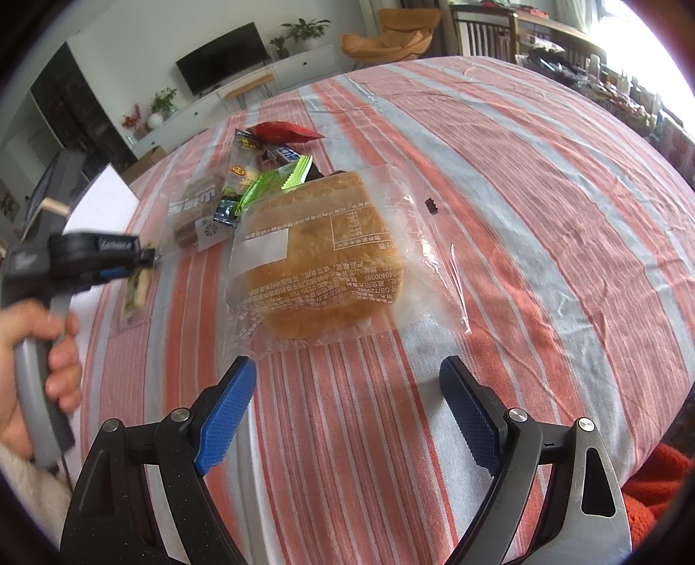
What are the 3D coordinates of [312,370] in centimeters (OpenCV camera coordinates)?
(-1.7, 4.3, 13.5)

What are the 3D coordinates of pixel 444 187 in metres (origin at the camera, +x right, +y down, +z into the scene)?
(0.075, -0.075, 0.182)

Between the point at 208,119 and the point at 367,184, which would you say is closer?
the point at 367,184

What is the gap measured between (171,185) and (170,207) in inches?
6.37

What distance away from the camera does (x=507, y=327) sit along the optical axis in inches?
4.66

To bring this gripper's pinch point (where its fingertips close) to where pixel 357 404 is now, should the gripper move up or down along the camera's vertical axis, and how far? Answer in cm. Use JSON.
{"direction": "down", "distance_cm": 1.9}

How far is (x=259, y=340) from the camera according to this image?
0.15 meters

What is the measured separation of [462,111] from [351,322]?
0.29 metres

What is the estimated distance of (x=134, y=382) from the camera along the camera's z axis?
0.523ft

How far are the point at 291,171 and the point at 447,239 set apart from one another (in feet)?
0.40

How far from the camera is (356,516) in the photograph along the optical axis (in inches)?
3.49

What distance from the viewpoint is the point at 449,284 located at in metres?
0.14

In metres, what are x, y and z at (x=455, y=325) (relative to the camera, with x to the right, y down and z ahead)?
(0.056, 0.019, 0.127)

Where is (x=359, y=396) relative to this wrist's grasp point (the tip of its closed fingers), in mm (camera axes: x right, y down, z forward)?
(6, 16, -8)

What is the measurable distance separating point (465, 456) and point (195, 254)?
0.25 meters

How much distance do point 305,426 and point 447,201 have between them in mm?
168

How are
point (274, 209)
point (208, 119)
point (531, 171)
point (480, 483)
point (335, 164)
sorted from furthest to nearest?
point (208, 119) → point (335, 164) → point (531, 171) → point (274, 209) → point (480, 483)

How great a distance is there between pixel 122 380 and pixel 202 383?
108mm

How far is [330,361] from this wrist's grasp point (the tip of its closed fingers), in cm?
1.0

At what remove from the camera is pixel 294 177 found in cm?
18.3

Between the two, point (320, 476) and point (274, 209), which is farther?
point (274, 209)

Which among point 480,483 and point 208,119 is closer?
point 480,483

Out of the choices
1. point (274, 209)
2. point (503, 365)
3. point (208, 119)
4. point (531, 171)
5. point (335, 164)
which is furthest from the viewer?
point (208, 119)

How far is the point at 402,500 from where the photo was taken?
0.292 feet

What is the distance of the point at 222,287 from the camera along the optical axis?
185mm

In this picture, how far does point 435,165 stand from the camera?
199mm

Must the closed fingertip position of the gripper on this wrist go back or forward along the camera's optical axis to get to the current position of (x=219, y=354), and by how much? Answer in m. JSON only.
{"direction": "forward", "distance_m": 0.025}
